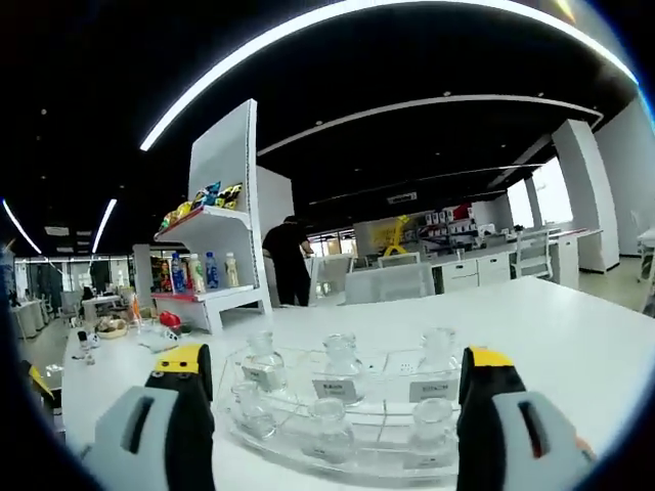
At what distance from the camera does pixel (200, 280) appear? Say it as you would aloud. eighty-two centimetres
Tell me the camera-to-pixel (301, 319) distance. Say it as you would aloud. ninety centimetres
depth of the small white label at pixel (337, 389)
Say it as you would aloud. twenty centimetres
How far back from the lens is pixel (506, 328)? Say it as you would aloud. thirty-nine centimetres
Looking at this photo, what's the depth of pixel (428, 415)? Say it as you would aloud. fourteen centimetres
